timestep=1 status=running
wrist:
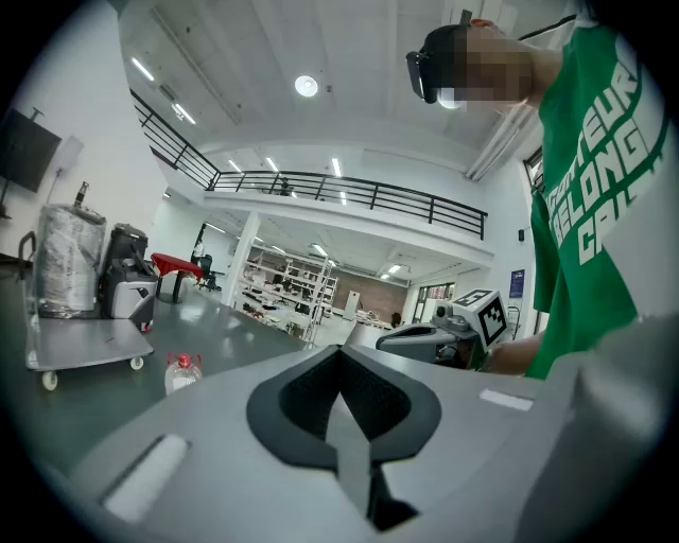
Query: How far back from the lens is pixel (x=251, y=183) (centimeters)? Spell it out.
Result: four hundred nine centimetres
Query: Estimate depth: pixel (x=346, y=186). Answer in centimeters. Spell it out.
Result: three hundred fifty-three centimetres
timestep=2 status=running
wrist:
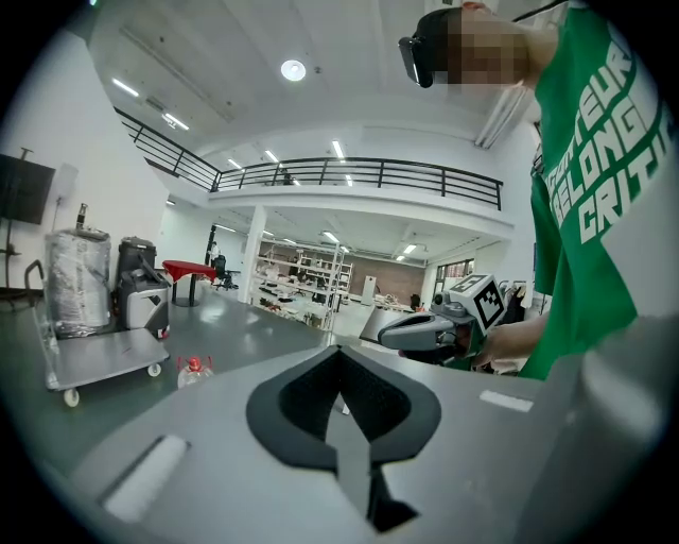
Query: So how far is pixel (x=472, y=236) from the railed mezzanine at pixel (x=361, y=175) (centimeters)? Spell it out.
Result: three hundred three centimetres
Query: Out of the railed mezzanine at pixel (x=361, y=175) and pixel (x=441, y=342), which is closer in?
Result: pixel (x=441, y=342)
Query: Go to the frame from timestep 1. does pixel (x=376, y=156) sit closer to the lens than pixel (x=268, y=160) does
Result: yes
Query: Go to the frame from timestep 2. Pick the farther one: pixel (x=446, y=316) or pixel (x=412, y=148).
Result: pixel (x=412, y=148)
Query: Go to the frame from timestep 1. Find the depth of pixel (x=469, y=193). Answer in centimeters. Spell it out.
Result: three hundred thirty-six centimetres
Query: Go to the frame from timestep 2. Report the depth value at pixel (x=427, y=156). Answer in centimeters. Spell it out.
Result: three hundred twenty-five centimetres
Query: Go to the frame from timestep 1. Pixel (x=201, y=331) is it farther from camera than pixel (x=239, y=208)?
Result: no
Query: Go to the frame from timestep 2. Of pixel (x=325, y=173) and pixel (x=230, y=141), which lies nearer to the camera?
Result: pixel (x=325, y=173)
